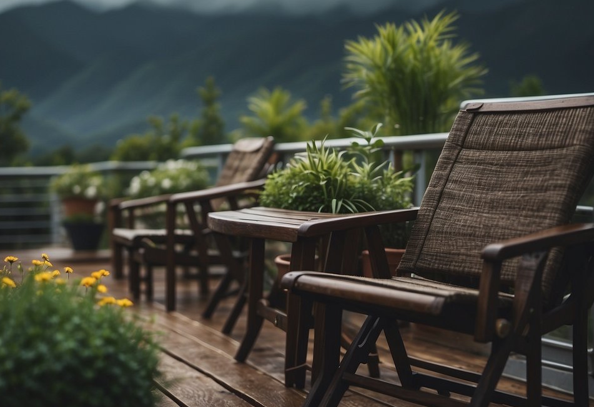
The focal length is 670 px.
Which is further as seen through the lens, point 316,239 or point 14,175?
point 14,175

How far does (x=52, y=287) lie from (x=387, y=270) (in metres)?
1.04

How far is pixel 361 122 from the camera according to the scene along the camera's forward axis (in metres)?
6.15

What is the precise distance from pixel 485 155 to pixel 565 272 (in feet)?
1.53

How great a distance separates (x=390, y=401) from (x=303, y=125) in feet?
39.6

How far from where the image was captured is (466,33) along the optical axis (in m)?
47.3

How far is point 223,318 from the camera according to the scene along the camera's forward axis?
3651mm

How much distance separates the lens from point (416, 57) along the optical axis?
150 inches

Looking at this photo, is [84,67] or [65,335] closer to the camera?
[65,335]

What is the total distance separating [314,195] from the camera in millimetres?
2623

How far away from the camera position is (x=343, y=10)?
197 feet

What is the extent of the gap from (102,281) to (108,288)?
0.37 m

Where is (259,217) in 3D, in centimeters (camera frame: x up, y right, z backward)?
(-5, -13, -234)

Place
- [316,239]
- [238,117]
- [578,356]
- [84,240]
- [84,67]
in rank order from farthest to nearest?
[84,67] > [238,117] > [84,240] > [316,239] > [578,356]

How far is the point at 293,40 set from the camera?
5972 centimetres

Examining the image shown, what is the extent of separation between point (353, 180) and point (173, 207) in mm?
1356

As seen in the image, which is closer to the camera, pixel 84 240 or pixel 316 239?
pixel 316 239

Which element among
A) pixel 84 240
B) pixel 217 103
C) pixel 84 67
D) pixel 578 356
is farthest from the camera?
pixel 84 67

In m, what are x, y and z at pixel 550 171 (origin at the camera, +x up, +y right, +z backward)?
(0.09, 0.70, -1.87)

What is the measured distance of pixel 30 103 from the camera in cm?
2637

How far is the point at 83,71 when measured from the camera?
2122 inches

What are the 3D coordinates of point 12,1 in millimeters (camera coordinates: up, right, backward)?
(15439, -21710, -50726)

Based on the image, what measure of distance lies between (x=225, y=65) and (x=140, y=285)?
56.2 m
